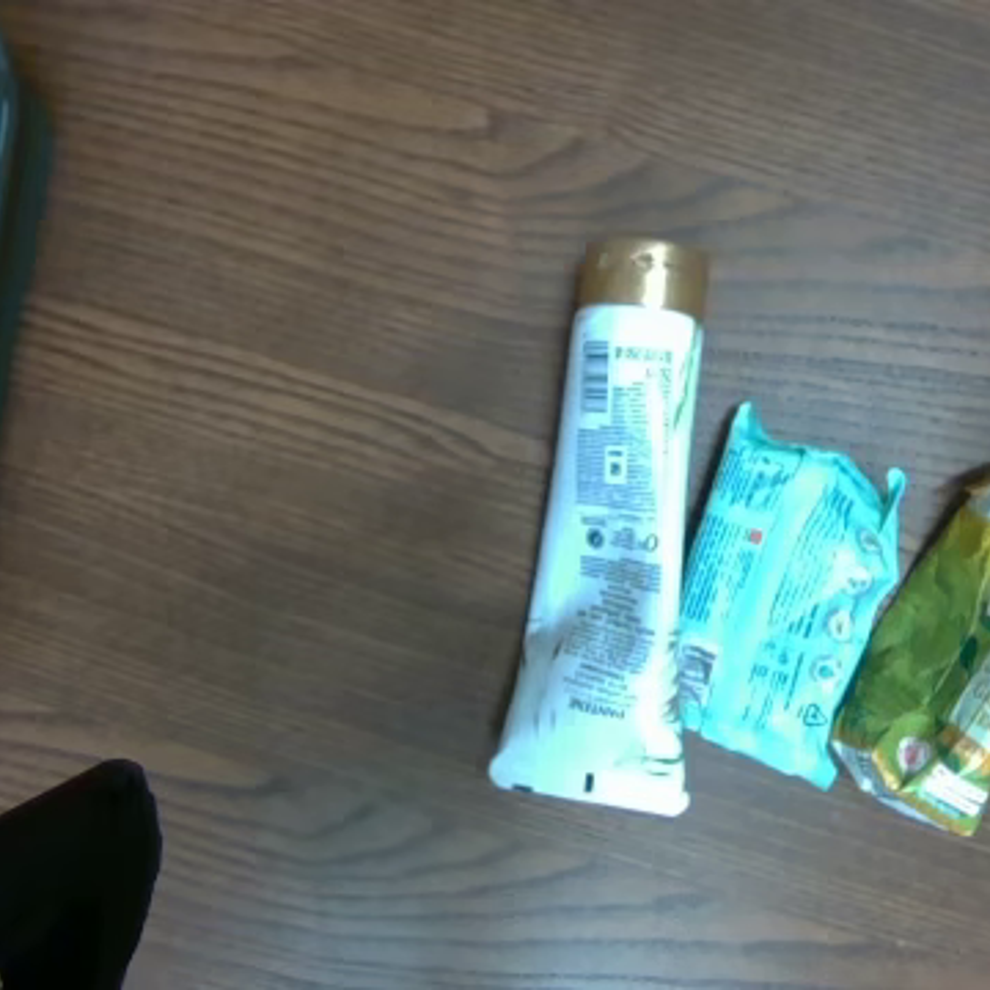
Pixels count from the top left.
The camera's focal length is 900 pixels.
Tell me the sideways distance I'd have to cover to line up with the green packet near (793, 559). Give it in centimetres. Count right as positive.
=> 7
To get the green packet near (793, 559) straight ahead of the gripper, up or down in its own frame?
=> down
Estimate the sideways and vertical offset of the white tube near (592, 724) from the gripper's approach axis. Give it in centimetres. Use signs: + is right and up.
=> -1, -15
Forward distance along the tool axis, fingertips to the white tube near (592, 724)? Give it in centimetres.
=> 19
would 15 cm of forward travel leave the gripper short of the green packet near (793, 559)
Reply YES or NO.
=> YES.
